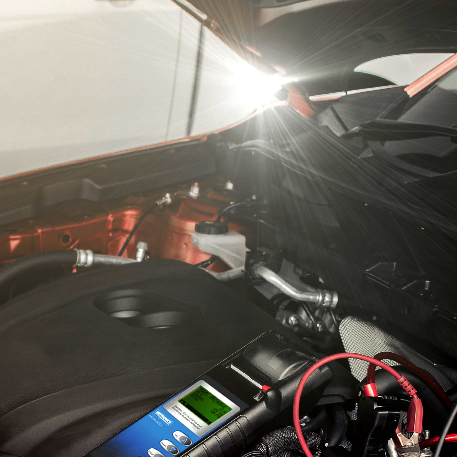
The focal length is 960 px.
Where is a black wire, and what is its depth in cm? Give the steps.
Location: (137, 226)
Opposite edges: (118, 257), (155, 200)
Span in pixels = √((155 - 118)² + (257 - 200)²) = 68 px
True span ≈ 14.2 cm
Depth = focal length × true span / span in pixels = 960 × 14.2 / 68 = 200.5 cm
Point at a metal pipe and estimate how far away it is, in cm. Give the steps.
Location: (296, 292)
Opposite edges: (252, 270), (335, 305)
Span in pixels = √((335 - 252)² + (305 - 270)²) = 90 px
True span ≈ 14.9 cm
Depth = focal length × true span / span in pixels = 960 × 14.9 / 90 = 158.9 cm
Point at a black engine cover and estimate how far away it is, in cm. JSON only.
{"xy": [97, 355], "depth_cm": 143.9}
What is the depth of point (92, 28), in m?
2.730
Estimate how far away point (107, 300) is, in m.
1.635
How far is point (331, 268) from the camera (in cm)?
160.9
